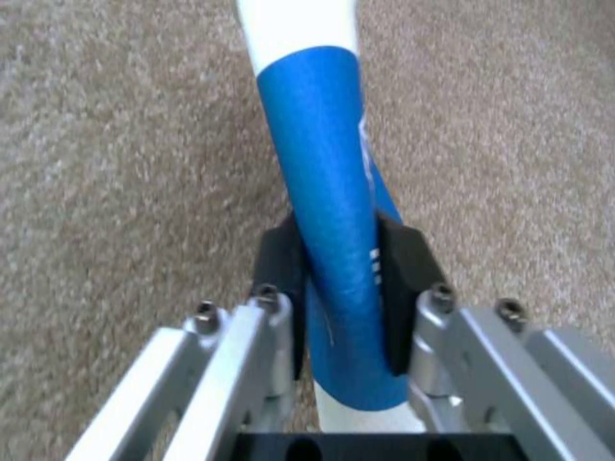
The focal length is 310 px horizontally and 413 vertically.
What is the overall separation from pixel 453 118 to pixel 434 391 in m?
0.20

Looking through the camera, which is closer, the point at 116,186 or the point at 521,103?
the point at 116,186

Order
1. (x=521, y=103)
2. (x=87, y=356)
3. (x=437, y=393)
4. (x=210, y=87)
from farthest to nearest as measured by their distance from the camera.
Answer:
(x=521, y=103), (x=210, y=87), (x=87, y=356), (x=437, y=393)

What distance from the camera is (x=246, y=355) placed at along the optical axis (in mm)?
63

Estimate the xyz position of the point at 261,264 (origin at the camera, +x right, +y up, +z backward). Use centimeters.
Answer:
(-1.4, -0.8, -9.4)

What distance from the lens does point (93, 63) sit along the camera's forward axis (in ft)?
0.56

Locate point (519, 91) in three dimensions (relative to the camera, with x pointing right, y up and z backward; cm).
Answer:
(18.2, 8.9, -26.7)

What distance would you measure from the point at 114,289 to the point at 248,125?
0.10 meters

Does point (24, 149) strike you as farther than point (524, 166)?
No

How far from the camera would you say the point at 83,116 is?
16.1cm

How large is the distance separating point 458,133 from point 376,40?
8.1cm

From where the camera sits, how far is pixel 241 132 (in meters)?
0.18

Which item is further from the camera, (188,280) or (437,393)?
(188,280)

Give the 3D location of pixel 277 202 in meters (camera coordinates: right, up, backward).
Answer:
(-0.017, 0.011, -0.175)

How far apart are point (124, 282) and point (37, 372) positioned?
3.9 cm

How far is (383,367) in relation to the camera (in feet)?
0.33

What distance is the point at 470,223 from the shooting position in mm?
206

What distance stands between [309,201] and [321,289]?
0.02m

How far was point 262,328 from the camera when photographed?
0.07 m

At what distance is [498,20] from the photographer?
0.965 ft

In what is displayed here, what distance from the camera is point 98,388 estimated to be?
12.7 cm

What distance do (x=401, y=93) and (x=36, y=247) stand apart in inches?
8.87

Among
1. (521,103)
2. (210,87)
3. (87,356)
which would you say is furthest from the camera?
(521,103)
